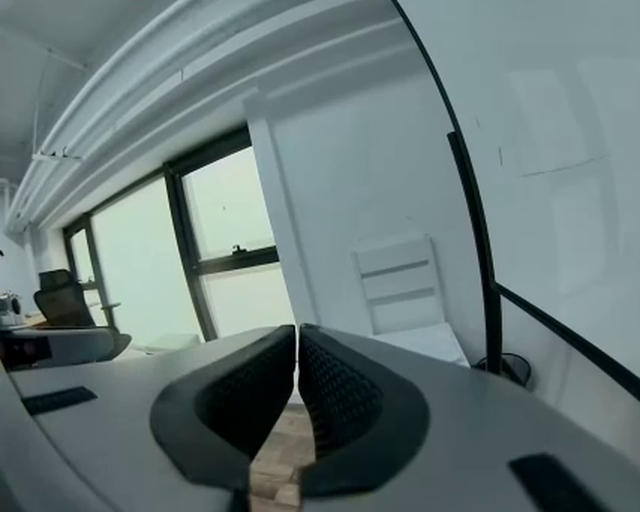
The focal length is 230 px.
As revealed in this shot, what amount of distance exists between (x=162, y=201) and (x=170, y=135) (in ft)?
2.154

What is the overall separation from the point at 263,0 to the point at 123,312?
10.030 ft

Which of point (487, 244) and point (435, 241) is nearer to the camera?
point (487, 244)

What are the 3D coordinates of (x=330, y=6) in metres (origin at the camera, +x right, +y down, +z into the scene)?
(0.084, -1.171, 0.691)

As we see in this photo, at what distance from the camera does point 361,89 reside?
910 millimetres

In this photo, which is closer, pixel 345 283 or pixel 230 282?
pixel 345 283

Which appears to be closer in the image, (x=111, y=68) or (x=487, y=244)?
(x=487, y=244)

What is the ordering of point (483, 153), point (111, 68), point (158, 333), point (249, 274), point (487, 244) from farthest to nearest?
point (158, 333)
point (249, 274)
point (111, 68)
point (487, 244)
point (483, 153)

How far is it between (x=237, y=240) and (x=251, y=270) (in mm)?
233

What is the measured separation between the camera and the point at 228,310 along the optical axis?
1690 millimetres

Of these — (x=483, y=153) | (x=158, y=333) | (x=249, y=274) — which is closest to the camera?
(x=483, y=153)

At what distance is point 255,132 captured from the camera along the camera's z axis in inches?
41.32

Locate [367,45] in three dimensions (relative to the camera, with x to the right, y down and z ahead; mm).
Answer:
(274, -1043, 843)

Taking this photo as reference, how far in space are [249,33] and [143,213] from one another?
1785mm

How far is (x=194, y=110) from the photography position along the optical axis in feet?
3.652

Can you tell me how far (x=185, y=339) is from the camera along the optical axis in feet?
5.478

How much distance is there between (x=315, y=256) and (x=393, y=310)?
463 millimetres

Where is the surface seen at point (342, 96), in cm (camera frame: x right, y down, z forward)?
(12.6, -77.1, 93.9)

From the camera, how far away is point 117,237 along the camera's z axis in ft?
6.189

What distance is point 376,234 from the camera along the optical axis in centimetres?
105.1

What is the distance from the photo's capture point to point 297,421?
1.221 meters

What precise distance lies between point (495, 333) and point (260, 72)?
1.514 meters

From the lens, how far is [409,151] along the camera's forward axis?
93.6 cm
